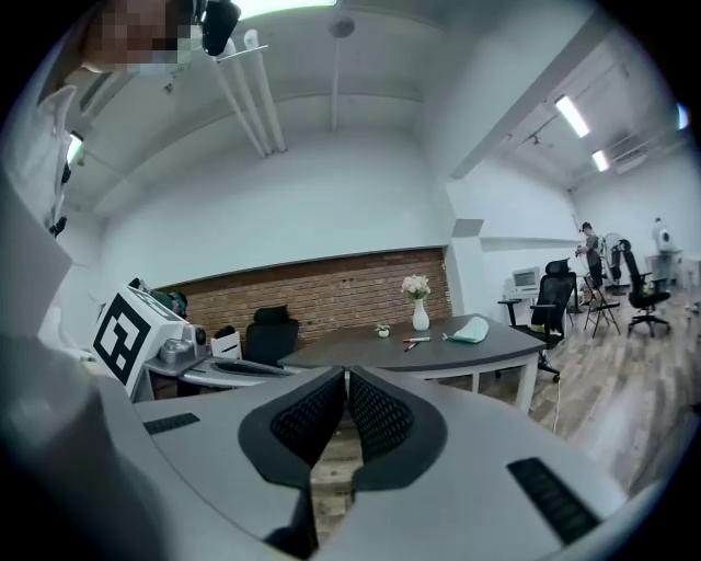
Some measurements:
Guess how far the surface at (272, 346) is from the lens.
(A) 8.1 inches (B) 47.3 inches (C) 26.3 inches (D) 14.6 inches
B

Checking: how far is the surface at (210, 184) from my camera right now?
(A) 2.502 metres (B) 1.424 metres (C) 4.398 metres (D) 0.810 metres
B

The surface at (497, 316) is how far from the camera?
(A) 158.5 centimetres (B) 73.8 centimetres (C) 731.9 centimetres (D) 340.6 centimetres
A

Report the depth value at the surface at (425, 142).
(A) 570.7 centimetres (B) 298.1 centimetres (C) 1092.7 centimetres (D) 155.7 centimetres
D

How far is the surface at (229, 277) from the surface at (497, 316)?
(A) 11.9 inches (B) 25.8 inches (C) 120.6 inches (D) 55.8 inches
C

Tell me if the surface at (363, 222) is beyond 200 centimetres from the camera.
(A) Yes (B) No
B

